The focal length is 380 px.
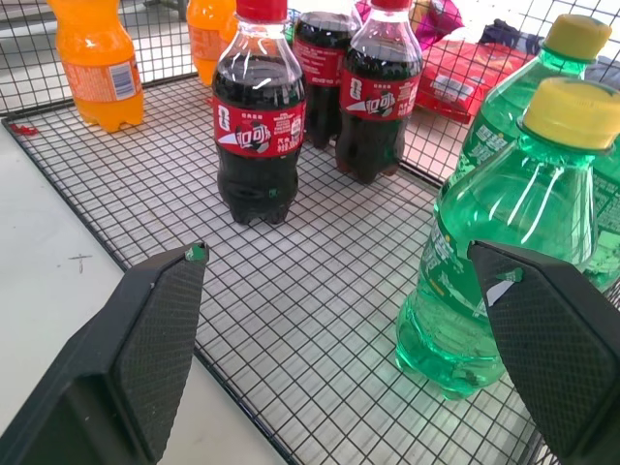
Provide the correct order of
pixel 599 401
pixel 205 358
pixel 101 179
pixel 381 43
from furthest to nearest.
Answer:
pixel 101 179, pixel 381 43, pixel 205 358, pixel 599 401

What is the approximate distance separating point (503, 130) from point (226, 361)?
223 mm

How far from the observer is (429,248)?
0.17 metres

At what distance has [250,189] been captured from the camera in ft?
0.90

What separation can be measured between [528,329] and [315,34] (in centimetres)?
30.2

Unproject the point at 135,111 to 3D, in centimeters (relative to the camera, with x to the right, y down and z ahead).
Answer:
(-17.0, -11.9, 38.0)

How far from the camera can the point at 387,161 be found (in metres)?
0.35

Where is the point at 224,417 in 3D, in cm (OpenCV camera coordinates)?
(-4.3, 9.9, 20.2)

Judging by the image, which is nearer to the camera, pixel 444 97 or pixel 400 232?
pixel 400 232

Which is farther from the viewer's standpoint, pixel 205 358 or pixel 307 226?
pixel 307 226

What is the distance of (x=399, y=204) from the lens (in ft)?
1.16

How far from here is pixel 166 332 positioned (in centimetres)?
7.4

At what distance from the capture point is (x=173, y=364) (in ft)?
0.25

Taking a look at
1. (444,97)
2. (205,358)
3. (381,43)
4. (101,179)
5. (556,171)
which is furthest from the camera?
(444,97)

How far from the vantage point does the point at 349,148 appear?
0.33 metres

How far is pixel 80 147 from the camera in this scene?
0.36m

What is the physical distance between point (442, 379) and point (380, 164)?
7.74 inches

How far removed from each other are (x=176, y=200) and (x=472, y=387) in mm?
259

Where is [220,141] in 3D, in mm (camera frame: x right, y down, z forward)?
(-58, -60, 259)

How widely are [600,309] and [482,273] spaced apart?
33 millimetres

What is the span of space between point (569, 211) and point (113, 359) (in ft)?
0.48

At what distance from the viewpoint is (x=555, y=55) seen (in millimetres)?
217
